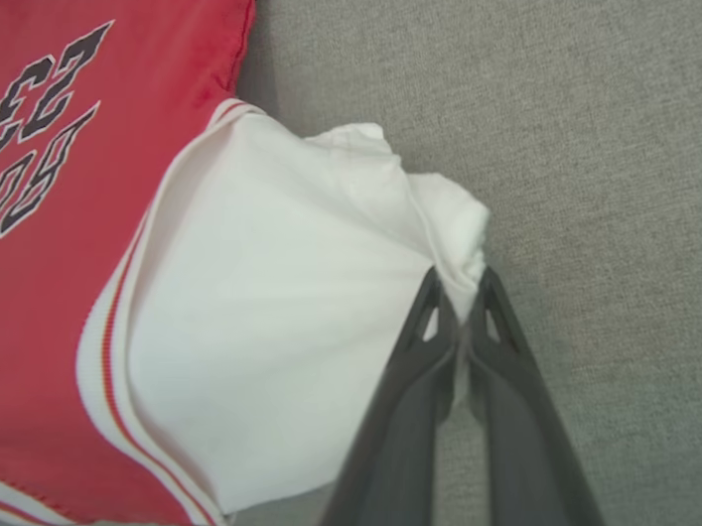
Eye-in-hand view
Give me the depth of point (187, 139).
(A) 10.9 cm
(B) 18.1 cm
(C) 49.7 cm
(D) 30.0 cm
(B)
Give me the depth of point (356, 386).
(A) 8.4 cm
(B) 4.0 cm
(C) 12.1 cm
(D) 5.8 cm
(C)
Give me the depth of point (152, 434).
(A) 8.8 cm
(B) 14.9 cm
(B)
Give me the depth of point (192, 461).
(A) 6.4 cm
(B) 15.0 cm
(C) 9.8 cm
(B)
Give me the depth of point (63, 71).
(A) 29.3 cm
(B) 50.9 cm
(A)
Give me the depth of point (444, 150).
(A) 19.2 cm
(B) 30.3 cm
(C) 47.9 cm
(A)
